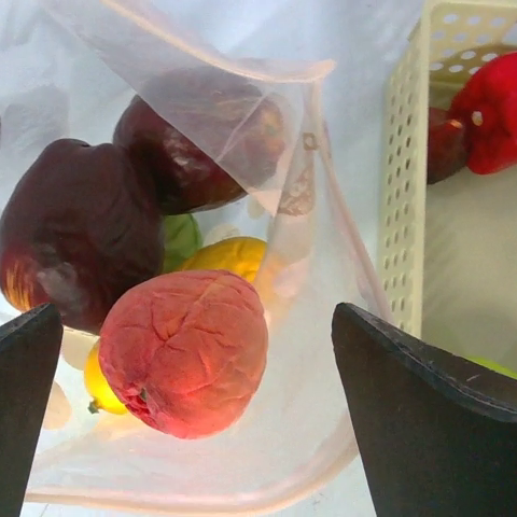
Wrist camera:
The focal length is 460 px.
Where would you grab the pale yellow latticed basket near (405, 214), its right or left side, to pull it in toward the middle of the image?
left
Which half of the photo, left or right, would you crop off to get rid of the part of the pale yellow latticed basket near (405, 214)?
right
